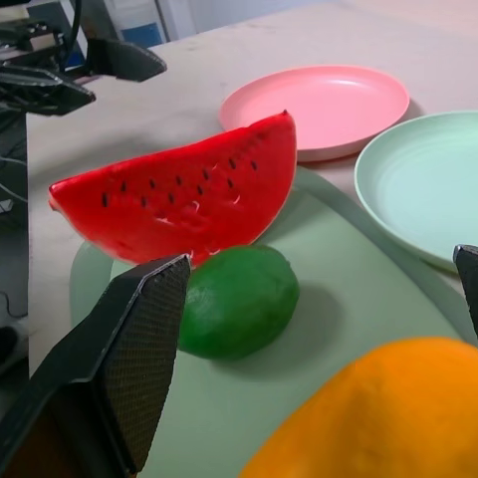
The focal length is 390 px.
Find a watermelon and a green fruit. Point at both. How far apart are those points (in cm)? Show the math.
Watermelon: pixel (199, 199), depth ≈ 24.9 cm
Green fruit: pixel (242, 298), depth ≈ 18.5 cm
Offset across the image ≈ 6.3 cm
Depth offset = 24.9 − 18.5 = 6.4 cm
Total distance = √(offset across the image² + depth offset²) = √(6.3² + 6.4²) = 9.0 cm
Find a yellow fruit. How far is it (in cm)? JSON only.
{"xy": [414, 410], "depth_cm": 13.7}
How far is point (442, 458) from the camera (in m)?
0.127
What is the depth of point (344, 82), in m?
0.465
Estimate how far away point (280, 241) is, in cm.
28.0
